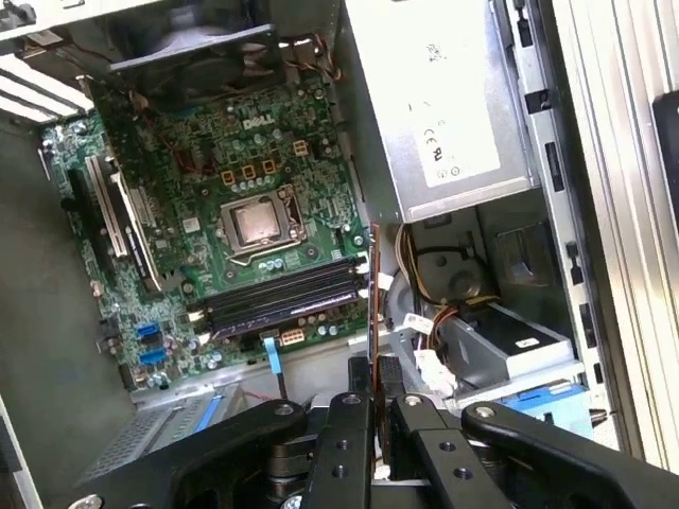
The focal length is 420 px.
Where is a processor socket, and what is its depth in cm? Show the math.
Position in the image: (262, 223)
Opposite edges: (225, 237), (299, 214)
Size in the image = √((299 − 225)² + (237 − 214)²) = 77 px
Real size ≈ 6.7 cm
Depth = focal length × real size / size in the image = 420 × 6.7 / 77 = 36.5 cm
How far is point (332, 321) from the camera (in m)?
0.381
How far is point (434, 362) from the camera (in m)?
0.280
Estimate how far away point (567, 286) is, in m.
0.236
